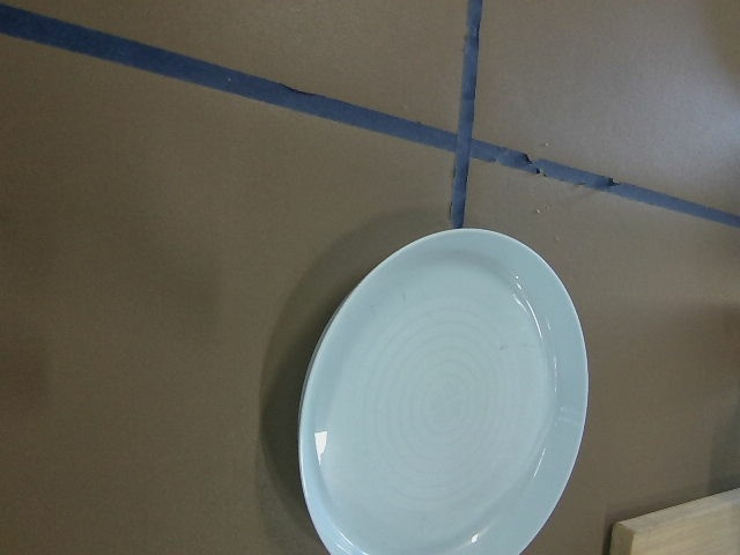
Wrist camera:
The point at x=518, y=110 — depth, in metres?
0.310 m

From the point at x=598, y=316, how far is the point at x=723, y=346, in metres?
0.171 m

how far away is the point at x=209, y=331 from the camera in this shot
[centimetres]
22.4 cm

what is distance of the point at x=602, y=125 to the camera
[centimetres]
35.0 cm

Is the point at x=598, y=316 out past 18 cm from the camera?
yes

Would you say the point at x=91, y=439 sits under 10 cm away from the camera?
no

